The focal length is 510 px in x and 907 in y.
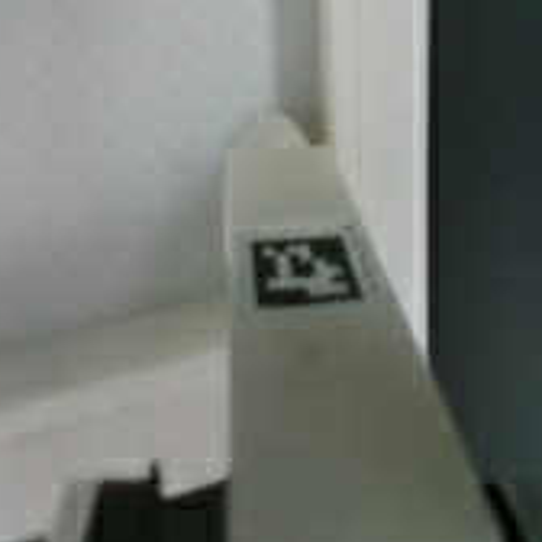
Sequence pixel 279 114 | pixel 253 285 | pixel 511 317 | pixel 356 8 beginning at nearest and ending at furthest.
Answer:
pixel 253 285, pixel 356 8, pixel 279 114, pixel 511 317

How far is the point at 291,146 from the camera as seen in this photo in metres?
0.156

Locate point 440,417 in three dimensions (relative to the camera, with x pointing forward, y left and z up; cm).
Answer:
(7.8, -2.6, -1.2)

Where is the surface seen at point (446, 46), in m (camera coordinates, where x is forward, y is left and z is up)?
(0.177, -0.061, 0.044)

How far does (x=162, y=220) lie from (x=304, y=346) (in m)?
0.099

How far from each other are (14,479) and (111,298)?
4.4 centimetres

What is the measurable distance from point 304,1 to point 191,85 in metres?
0.040

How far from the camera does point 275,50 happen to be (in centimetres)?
16.9

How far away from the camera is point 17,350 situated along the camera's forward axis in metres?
0.177

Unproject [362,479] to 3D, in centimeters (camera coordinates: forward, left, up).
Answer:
(7.2, -1.3, -1.6)

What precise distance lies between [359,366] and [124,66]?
0.364 feet

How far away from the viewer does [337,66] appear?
14.8 centimetres

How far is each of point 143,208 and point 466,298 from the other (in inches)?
4.83

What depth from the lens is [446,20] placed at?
175 millimetres

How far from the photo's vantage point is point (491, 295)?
0.654 feet

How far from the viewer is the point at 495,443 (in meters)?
0.214

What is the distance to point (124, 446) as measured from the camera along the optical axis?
16.5cm

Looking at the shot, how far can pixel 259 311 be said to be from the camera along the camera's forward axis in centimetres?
9.8

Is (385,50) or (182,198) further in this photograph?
(182,198)

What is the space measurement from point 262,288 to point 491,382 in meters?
0.140

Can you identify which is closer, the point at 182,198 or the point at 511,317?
the point at 182,198

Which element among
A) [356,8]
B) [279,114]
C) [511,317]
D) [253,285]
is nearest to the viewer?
[253,285]

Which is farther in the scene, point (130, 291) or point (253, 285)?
point (130, 291)
